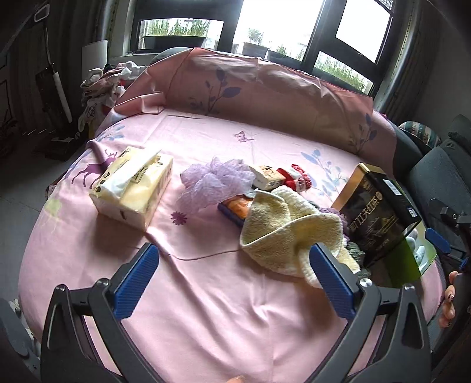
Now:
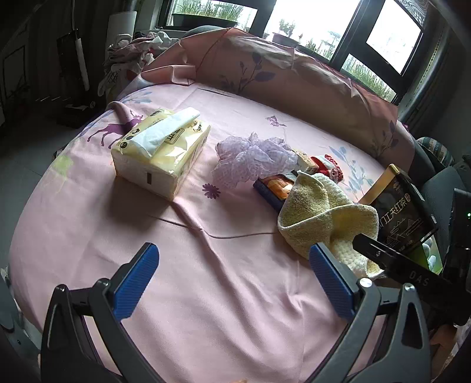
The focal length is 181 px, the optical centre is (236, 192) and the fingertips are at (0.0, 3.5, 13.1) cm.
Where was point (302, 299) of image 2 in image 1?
[269, 308]
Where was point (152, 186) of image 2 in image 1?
[126, 220]
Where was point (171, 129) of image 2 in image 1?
[135, 170]
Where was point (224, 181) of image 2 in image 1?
[187, 208]
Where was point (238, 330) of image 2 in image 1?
[207, 338]
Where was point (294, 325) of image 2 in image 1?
[261, 333]
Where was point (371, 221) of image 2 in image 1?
[334, 229]
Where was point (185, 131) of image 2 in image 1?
[148, 168]
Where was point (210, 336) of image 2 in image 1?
[184, 343]
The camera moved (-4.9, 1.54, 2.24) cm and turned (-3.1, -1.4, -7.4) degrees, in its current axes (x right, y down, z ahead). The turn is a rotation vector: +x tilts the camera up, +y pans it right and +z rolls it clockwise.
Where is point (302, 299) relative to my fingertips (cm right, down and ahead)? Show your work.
Same point in image 1: (269, 308)
Lens distortion: too large to triangulate
Estimated depth: about 17.2 cm
Right of the camera: about 7.7 cm
Down from the camera: about 12.2 cm
Offset = (right, down, depth) - fingertips = (7.7, 12.2, 17.2) - (0.0, 3.5, 13.1) = (7.7, 8.7, 4.1) cm
Between the fingers? no
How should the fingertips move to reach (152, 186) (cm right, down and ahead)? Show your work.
Same point in image 1: (126, 220)
Lens distortion: too large to triangulate
Estimated depth: about 19.6 cm
Right of the camera: about -9.8 cm
Down from the camera: about -0.8 cm
Offset = (right, down, depth) - fingertips = (-9.8, -0.8, 19.6) - (0.0, 3.5, 13.1) = (-9.8, -4.3, 6.5) cm
Between the fingers? no
